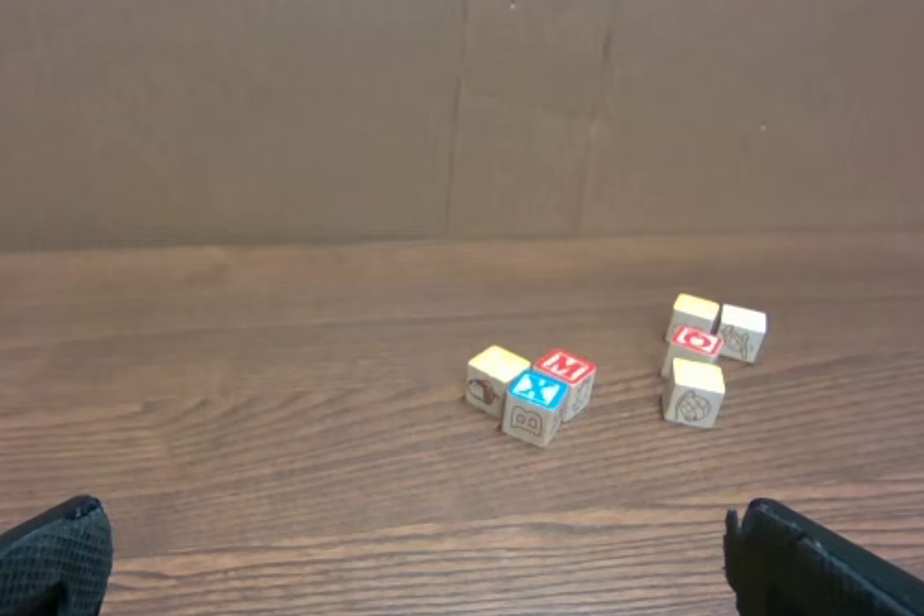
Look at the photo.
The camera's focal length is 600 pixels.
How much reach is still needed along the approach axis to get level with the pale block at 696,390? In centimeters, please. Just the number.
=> 24.2
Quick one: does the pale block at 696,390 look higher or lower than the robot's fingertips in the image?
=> higher
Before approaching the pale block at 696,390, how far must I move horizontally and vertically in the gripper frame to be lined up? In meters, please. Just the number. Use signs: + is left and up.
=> [-0.175, -0.130]
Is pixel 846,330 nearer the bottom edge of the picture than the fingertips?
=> no
